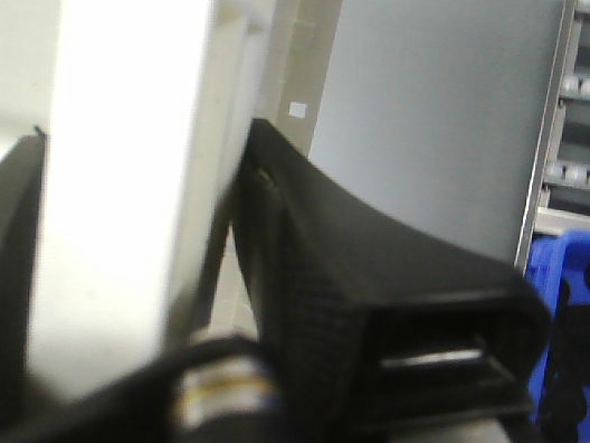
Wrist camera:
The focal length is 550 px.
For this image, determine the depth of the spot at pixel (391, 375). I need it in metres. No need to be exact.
0.06 m
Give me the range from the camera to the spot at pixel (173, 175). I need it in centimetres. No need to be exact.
7 cm
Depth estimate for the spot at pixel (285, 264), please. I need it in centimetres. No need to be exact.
8 cm
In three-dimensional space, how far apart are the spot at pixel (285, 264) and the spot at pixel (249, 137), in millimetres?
38 mm
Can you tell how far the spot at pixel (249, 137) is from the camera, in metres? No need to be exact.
0.11 m
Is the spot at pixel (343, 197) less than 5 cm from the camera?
no
